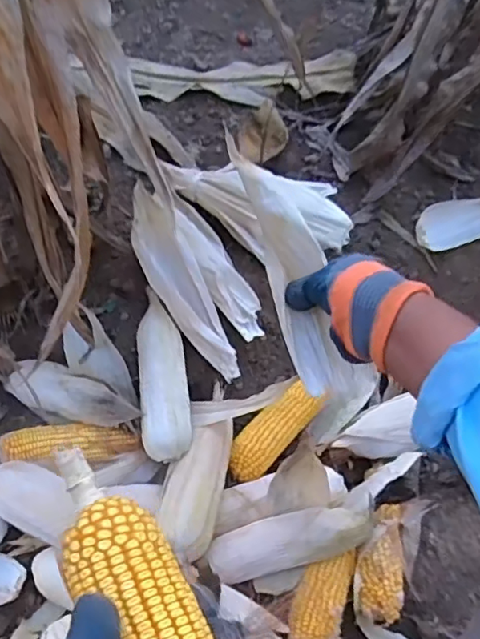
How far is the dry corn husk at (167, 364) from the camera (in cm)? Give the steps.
Edges: (152, 290), (161, 462)
Physical size: about 21.4 cm
Apparent size = sqrt((161 - 152)^2 + (462 - 290)^2) = 172 px
Focal length: about 580 px
Distance = focal length * physical size / apparent size = 580 * 21.4 / 172 = 72.2 cm
